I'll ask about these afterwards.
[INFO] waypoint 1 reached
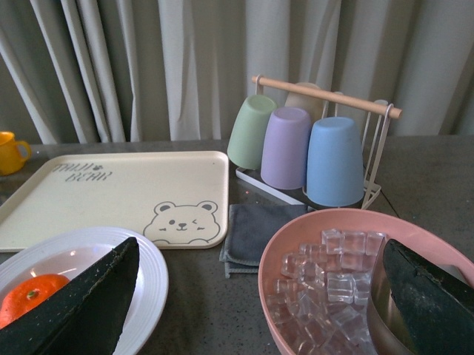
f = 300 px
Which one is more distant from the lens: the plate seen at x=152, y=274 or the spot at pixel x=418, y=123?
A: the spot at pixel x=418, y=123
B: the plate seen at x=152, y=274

A

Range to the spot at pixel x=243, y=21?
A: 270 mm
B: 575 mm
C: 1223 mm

B

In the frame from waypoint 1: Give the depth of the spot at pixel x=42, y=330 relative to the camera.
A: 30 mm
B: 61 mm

B

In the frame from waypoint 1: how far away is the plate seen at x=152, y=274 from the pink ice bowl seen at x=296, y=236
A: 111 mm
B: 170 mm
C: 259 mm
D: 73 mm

B

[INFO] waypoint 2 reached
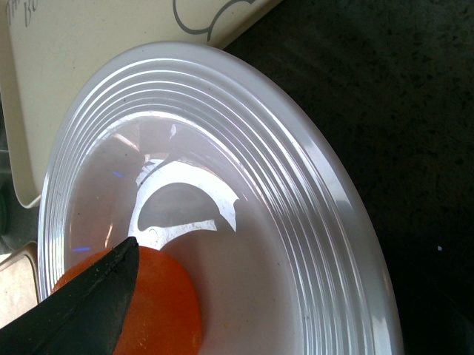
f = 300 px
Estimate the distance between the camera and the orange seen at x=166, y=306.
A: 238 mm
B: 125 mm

B

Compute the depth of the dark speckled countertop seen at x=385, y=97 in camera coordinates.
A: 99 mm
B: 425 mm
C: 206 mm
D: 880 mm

A

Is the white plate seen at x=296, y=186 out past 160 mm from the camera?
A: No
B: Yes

A

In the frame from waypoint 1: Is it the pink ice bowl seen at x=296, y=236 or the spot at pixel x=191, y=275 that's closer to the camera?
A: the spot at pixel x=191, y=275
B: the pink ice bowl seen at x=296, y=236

B

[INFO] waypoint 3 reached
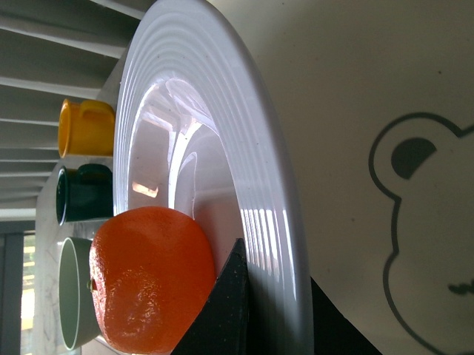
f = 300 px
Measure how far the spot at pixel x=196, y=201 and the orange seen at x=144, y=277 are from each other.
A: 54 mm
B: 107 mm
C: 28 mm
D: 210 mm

A

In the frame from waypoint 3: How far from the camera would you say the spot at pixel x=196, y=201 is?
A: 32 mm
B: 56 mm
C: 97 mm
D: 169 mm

D

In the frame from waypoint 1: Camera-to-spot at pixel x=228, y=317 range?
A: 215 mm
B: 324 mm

B

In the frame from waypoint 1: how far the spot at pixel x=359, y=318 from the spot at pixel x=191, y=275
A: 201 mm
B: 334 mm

A

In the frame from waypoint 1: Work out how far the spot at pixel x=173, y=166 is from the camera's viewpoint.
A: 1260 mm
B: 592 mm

B

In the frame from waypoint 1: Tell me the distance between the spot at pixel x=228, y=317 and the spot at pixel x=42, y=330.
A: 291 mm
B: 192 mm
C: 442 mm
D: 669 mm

A

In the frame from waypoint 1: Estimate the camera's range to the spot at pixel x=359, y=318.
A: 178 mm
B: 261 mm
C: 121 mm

B

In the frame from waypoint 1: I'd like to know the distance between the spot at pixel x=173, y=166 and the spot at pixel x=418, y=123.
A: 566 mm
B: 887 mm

A

